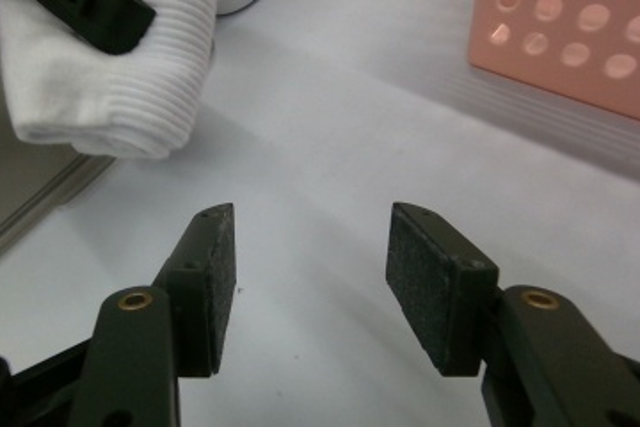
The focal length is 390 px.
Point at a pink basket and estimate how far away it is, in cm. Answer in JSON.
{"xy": [575, 47], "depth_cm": 14.7}
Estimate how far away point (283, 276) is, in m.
0.153
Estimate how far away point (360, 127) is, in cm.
18.4
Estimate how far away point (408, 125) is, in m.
0.178
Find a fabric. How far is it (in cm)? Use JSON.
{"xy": [114, 104], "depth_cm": 13.6}
